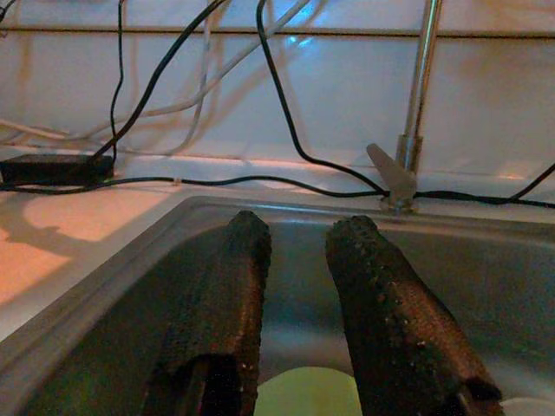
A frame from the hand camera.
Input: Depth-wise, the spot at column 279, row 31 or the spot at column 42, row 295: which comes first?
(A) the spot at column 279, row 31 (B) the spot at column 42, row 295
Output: B
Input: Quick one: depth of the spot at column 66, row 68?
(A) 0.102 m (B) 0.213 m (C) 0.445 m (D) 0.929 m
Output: C
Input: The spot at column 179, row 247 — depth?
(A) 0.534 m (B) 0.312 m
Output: B
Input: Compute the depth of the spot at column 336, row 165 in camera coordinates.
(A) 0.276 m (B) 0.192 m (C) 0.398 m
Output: C
